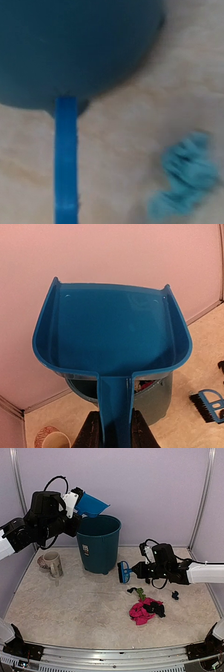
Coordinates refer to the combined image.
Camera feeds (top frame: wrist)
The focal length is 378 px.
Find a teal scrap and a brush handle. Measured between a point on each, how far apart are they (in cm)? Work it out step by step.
Teal scrap: at (182, 177), depth ≈ 24.9 cm
Brush handle: at (65, 199), depth ≈ 12.3 cm
Offset across the image ≈ 8.2 cm
Depth offset = 24.9 - 12.3 = 12.6 cm
Straight-line distance = sqrt(offset across the image^2 + depth offset^2) = sqrt(8.2^2 + 12.6^2) = 15.0 cm
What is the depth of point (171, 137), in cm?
28.1
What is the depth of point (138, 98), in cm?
30.9
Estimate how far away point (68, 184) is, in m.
0.124
